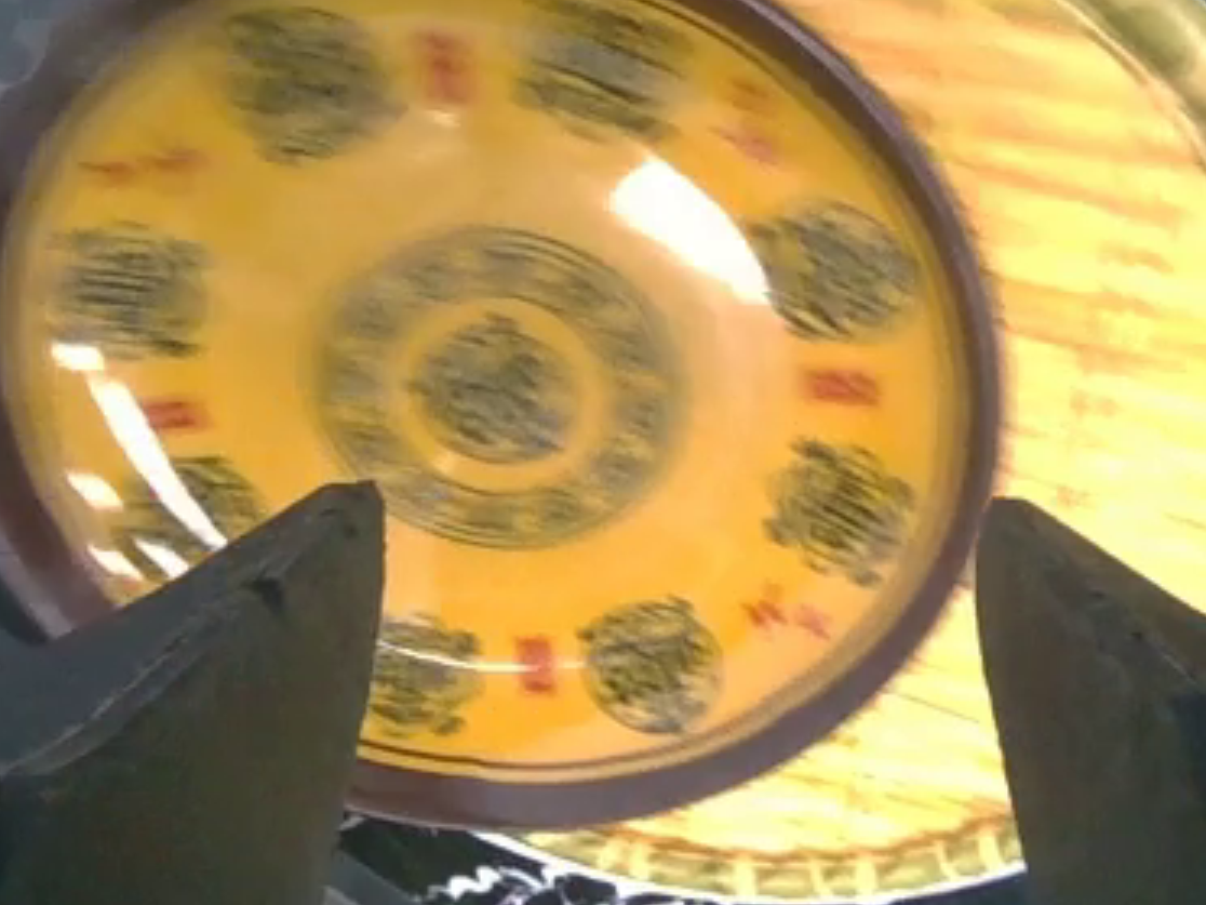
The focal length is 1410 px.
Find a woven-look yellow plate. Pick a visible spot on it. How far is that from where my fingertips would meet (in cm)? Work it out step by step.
Where the fingertips would meet: at (672, 525), depth ≈ 14.9 cm
Woven-look yellow plate: at (449, 215), depth ≈ 20.1 cm
Forward = object depth - fingertip depth = 20.1 - 14.9 = 5.2 cm
Right of the fingertips ≈ -3.3 cm
Down from the fingertips ≈ -3.8 cm
Straight-line distance = √(forward² + right² + down²) = √(5.2² + (-3.3)² + (-3.8)²) = 7.2 cm
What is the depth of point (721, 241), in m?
0.200
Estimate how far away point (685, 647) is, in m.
0.230
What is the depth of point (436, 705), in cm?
23.5
